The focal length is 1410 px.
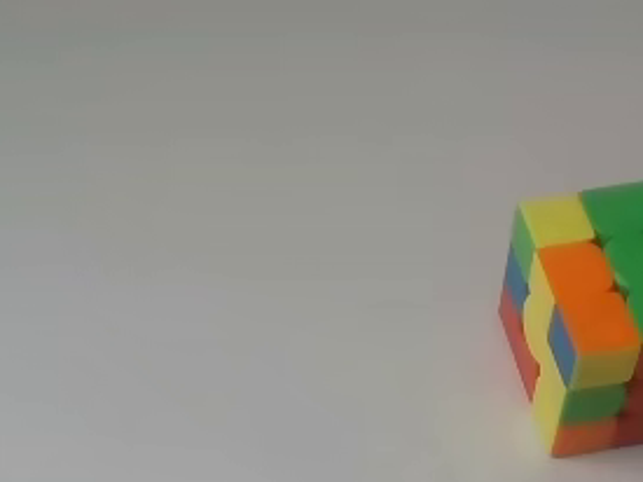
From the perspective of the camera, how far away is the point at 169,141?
493mm

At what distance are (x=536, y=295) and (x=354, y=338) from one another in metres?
0.06

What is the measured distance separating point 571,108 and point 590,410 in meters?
0.14

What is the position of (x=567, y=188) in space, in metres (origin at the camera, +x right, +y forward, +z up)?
(0.083, 0.490, 0.018)

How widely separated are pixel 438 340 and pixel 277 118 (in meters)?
0.11

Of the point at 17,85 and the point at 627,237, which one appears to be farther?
the point at 17,85

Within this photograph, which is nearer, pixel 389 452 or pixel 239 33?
pixel 389 452

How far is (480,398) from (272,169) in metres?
0.11

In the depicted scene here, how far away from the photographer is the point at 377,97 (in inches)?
20.12

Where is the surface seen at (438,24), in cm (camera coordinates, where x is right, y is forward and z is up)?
(4.3, 53.6, 8.1)

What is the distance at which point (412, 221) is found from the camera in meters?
0.48

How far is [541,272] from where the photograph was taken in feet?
1.33

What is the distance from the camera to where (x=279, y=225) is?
1.550 feet

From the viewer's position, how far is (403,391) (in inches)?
17.13

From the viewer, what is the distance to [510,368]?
0.44 metres

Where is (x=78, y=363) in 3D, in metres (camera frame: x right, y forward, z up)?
(-0.075, 0.433, -0.038)

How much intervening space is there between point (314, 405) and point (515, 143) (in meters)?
0.13

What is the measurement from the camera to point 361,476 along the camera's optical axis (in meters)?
0.42

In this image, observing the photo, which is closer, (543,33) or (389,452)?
(389,452)

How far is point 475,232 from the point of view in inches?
18.75

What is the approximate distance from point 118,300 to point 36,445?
0.188 ft
